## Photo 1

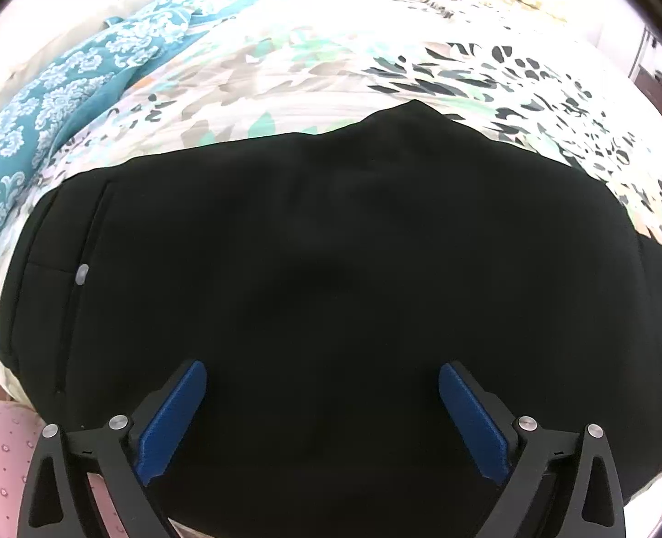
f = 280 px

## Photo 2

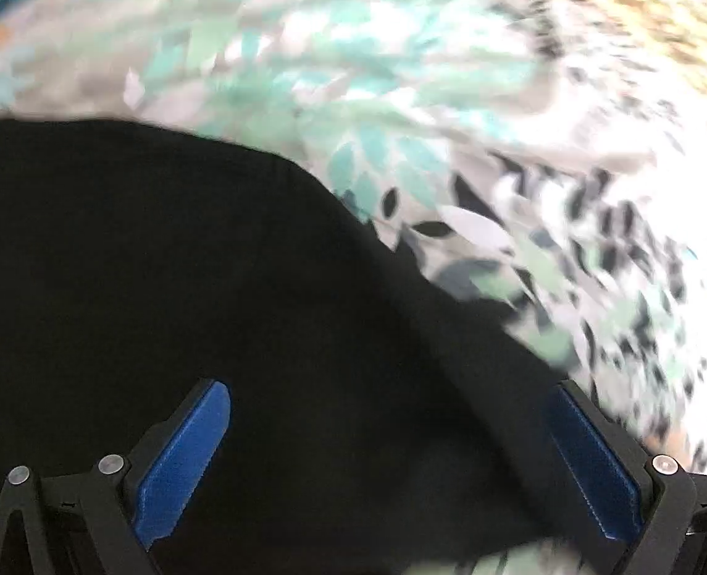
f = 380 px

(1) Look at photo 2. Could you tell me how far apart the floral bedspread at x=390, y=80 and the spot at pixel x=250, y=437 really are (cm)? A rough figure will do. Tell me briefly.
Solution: Estimated: 26 cm.
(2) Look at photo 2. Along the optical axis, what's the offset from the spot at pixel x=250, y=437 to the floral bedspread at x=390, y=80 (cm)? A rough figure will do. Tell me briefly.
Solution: About 11 cm.
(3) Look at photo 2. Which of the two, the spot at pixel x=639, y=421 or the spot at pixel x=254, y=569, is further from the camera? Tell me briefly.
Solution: The spot at pixel x=639, y=421.
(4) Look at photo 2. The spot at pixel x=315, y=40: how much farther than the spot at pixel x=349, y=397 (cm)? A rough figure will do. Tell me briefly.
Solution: About 8 cm.
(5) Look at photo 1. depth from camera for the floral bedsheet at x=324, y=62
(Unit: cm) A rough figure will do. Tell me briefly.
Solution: Roughly 27 cm from the viewpoint.
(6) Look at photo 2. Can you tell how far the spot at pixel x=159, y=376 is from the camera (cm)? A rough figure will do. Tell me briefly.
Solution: Roughly 15 cm.
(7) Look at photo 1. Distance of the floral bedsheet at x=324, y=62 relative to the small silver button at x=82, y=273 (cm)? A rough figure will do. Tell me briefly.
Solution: Somewhere around 32 cm.
